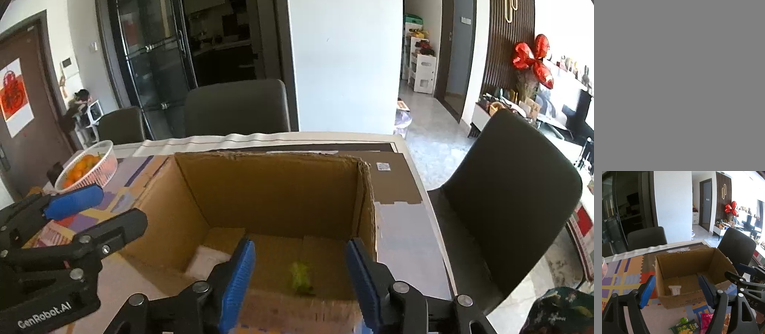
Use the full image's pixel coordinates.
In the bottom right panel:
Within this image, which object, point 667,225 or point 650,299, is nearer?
point 650,299

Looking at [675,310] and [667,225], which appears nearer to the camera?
[675,310]

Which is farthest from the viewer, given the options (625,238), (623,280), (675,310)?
(625,238)

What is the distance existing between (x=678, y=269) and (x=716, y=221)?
2456 mm

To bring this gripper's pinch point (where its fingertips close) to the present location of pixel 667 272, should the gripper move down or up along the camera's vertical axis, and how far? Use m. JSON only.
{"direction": "down", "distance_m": 0.039}

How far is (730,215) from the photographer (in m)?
2.003

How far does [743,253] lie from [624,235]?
1834 mm

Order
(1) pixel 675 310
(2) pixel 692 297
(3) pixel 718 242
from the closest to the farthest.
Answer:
(2) pixel 692 297 < (1) pixel 675 310 < (3) pixel 718 242

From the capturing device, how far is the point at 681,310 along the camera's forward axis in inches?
8.93

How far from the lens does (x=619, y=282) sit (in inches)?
11.23

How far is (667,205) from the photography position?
3.370 feet

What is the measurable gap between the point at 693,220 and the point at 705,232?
1.030 metres

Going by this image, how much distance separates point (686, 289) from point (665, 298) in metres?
0.173

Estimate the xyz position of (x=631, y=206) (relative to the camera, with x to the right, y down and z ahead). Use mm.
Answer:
(-1165, -1096, 1226)

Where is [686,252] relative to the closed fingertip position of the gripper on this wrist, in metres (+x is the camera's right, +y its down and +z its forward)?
(0.020, -0.043, 0.135)

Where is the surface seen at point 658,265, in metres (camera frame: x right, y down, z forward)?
(-0.084, 0.043, 0.246)

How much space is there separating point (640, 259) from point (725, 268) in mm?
478

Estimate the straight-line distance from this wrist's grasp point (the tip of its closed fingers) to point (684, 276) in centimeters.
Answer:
22.8

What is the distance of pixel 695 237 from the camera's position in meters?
2.370

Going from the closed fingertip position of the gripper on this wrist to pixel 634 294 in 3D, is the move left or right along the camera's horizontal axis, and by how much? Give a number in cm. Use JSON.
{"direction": "left", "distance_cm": 4.4}

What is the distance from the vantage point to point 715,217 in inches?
84.00

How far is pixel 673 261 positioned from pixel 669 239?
3.834ft

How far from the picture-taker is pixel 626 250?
1363 millimetres

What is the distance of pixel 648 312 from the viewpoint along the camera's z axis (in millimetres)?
203

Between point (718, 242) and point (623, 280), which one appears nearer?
point (623, 280)

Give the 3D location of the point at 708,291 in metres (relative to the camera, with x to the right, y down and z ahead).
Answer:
(0.031, 0.046, 0.081)

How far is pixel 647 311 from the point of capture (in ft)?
0.680
